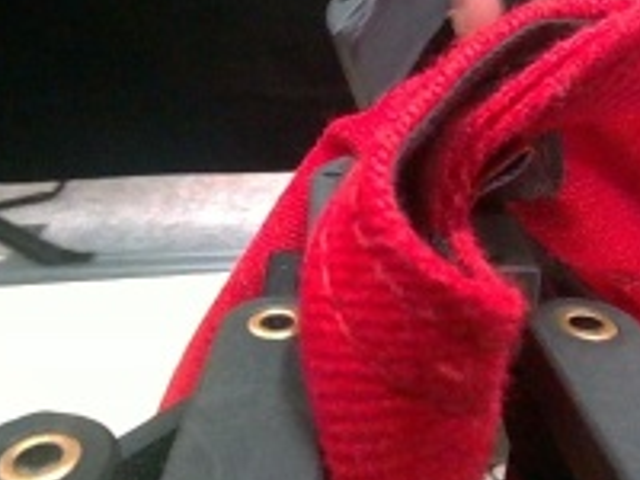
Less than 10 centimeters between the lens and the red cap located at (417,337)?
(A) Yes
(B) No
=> A
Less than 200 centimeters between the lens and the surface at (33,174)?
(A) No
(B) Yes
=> B
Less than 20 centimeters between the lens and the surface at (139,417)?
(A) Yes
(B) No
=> B
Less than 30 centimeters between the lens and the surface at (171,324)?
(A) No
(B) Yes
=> A
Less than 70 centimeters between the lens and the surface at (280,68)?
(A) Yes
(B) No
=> B
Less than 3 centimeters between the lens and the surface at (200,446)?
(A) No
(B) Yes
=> A
